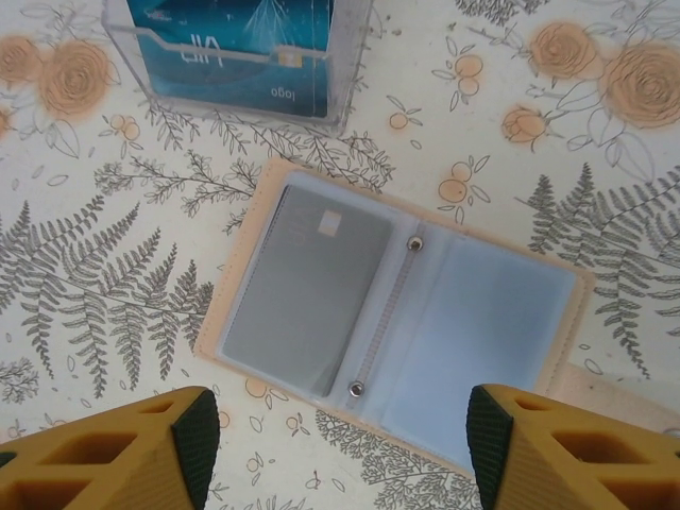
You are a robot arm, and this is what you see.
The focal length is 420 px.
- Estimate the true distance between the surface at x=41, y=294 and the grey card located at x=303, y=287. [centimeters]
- Approx. 14.8 cm.
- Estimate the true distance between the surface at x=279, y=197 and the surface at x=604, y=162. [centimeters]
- Approx. 14.9 cm.
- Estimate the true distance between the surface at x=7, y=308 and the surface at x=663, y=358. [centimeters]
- Approx. 32.5 cm.
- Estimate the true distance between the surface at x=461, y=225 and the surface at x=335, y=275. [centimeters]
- Approx. 6.3 cm.
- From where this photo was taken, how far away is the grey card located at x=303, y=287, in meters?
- Approx. 0.192 m.
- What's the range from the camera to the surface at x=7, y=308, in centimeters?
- Approx. 22.7 cm.
